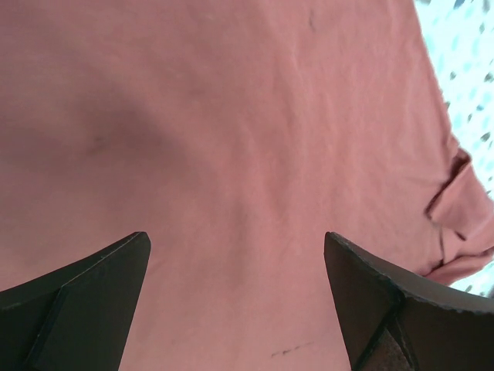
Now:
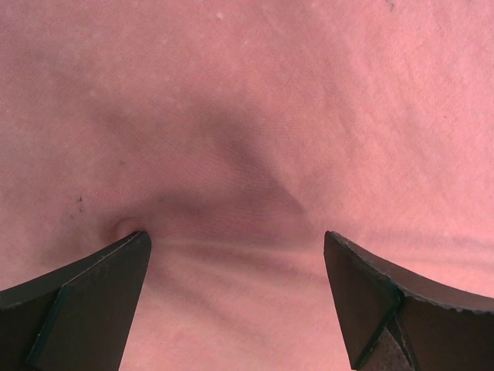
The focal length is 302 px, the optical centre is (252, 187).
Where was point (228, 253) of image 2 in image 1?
[178, 178]
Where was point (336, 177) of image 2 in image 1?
[261, 125]
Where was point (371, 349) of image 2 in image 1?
on the gripper
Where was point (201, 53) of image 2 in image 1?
[169, 14]
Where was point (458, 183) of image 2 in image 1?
[342, 141]
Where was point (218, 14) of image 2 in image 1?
out of view
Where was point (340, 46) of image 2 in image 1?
[266, 29]
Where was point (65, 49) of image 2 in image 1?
out of view
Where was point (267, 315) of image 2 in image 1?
[206, 236]
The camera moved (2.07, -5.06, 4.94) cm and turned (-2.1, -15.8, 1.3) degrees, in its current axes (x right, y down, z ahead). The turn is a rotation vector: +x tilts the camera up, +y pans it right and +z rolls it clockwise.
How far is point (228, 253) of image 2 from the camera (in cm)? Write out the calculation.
In image 1: (178, 178)
Lens distortion: small
With the camera's turn undone = (178, 178) rotated by (2.1, 15.8, -1.3) degrees = (262, 168)
Parallax in y = 168 − 253 = -85 px
Pixels from centre = 168 − 187 = -19 px
Depth = (focal length × move down − pixels from centre × move ahead) / parallax = (302 × (-5.06) − (-19) × 4.94) / (-85) = (-1528.12 − (-93.86)) / (-85) = -1434.26 / (-85) = 16.9 cm
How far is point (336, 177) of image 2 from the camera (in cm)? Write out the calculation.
In image 1: (261, 125)
Lens distortion: small
With the camera's turn undone = (261, 125) rotated by (2.1, 15.8, -1.3) degrees = (346, 109)
Parallax in y = 109 − 177 = -68 px
Pixels from centre = 109 − 187 = -78 px
Depth = (focal length × move down − pixels from centre × move ahead) / parallax = (302 × (-5.06) − (-78) × 4.94) / (-68) = (-1528.12 − (-385.32)) / (-68) = -1142.8 / (-68) = 16.8 cm
